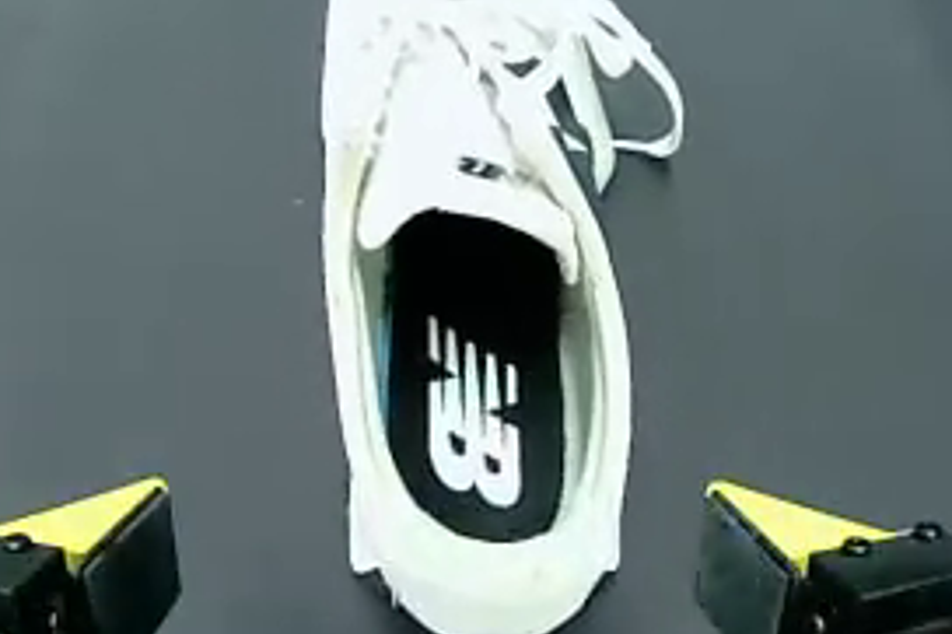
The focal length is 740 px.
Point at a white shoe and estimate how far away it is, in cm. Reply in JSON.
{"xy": [467, 260], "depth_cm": 24.1}
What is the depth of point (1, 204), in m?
0.308
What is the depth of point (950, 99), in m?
0.298
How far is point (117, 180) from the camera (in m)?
0.308
